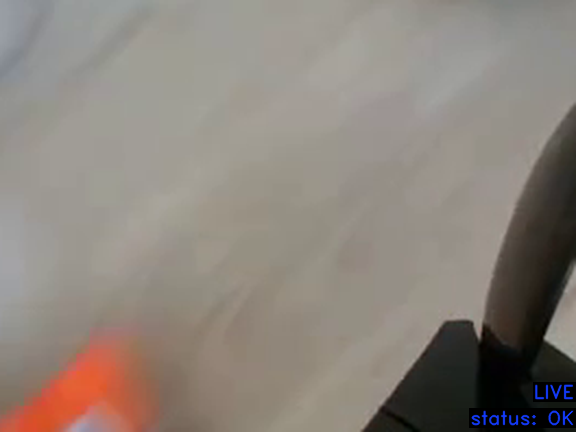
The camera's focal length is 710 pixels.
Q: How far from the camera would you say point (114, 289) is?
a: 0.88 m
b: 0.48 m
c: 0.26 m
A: c
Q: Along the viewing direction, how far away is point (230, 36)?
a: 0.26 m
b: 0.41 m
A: a
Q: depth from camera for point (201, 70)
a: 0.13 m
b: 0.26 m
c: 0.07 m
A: b
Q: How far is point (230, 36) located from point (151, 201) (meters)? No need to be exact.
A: 0.07 m
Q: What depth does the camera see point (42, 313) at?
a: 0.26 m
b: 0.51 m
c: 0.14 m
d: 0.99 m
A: a
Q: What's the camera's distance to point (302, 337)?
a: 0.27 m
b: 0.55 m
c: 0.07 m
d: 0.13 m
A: a
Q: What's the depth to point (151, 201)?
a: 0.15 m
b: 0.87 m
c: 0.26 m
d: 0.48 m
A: c
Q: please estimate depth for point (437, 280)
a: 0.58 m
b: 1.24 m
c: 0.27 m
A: c
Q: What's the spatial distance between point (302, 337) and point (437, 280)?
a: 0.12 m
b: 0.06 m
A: b
